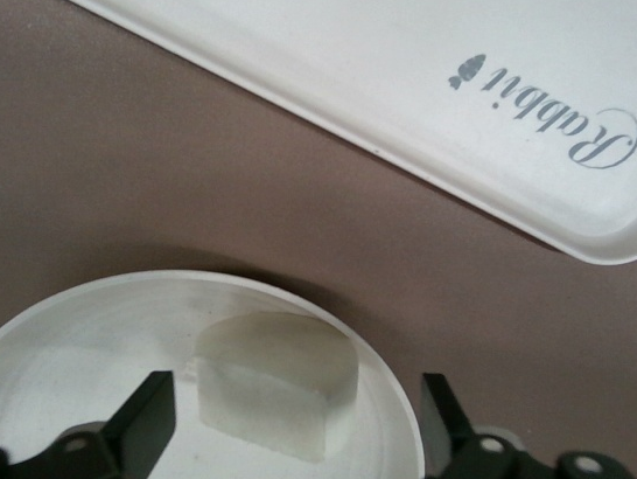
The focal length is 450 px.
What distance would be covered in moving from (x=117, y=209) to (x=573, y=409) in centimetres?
22.8

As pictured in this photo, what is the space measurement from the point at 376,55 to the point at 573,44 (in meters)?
0.079

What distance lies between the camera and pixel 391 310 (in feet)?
0.645

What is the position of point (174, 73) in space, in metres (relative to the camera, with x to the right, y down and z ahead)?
(-0.053, -0.061, 0.164)

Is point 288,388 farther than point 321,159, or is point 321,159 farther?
point 321,159

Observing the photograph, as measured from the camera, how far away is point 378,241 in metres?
0.188

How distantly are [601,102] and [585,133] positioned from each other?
1.4 centimetres

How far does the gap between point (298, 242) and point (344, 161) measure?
37 millimetres

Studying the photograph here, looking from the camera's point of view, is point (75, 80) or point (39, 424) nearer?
point (75, 80)

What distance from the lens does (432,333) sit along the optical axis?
0.661ft

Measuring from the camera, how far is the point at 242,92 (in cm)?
16.8

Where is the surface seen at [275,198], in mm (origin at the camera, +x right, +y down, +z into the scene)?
(-17, -16, 179)

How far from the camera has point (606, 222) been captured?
194 millimetres

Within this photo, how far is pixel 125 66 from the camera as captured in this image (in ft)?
0.533

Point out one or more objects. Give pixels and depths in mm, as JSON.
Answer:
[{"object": "plate", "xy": [76, 389], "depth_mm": 188}, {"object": "pale bun", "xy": [279, 382], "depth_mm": 155}]

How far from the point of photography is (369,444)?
19.9 cm

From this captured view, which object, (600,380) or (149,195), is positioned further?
(600,380)

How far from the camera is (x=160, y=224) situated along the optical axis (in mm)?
178
